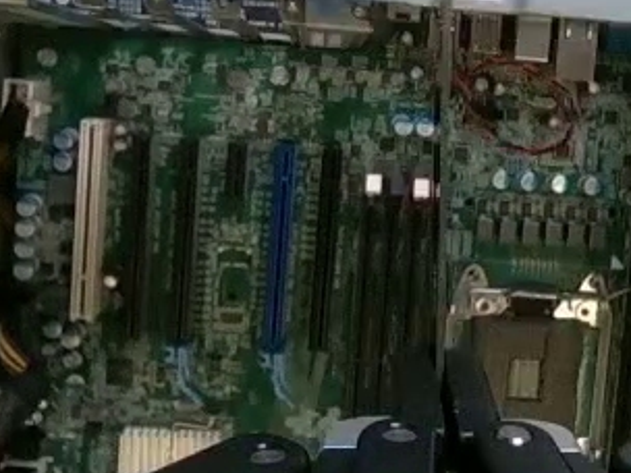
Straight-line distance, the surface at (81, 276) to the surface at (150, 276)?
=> About 2.9 centimeters apart.
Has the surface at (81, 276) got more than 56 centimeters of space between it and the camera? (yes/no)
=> no
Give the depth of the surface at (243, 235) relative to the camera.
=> Close to 37.0 centimeters.
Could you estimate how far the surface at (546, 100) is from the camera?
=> It's about 35.9 centimeters away.
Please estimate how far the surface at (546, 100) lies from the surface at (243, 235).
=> It's about 14.9 centimeters.
